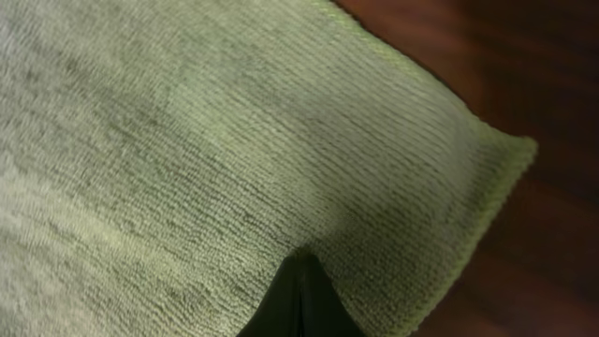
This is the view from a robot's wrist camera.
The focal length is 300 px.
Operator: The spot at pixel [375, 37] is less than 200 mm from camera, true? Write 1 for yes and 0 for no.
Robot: 1
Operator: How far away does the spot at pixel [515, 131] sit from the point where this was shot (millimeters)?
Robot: About 89 mm.
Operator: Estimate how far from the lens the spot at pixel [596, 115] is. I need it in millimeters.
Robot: About 87 mm.
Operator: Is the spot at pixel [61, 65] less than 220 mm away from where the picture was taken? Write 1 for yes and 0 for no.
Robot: 1
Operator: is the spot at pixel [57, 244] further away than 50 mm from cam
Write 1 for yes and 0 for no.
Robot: 1
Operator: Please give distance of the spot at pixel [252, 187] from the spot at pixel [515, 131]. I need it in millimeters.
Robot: About 81 mm.
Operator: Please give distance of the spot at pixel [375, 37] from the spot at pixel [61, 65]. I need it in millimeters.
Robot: About 107 mm.
